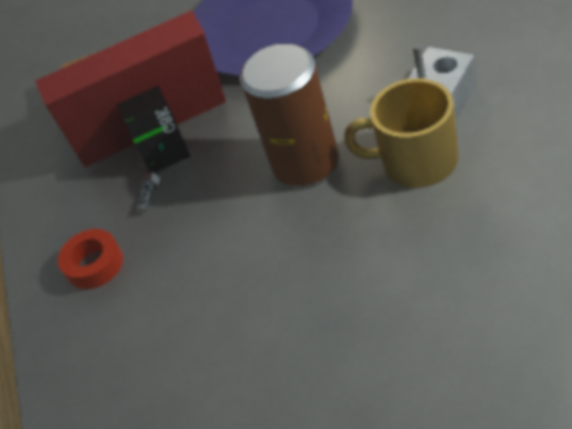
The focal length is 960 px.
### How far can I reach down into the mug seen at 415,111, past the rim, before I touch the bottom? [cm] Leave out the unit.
6.0

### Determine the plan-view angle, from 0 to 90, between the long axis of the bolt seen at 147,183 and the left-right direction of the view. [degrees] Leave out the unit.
80

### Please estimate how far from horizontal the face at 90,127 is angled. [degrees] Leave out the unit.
75

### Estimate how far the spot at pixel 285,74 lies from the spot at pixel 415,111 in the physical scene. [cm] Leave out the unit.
13.9

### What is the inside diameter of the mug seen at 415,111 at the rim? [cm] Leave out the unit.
6.4

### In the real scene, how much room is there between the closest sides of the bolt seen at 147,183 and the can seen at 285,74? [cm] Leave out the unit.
11.0

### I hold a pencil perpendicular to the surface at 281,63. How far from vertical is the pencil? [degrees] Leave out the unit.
0

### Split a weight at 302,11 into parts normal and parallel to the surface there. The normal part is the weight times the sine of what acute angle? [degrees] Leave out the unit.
90

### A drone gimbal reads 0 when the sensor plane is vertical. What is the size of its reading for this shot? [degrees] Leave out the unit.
47

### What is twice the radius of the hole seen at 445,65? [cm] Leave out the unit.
2.4

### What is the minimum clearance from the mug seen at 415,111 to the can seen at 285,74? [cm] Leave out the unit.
1.3

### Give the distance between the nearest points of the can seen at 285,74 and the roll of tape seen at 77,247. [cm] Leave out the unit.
15.9

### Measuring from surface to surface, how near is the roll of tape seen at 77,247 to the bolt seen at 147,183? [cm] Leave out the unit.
3.8

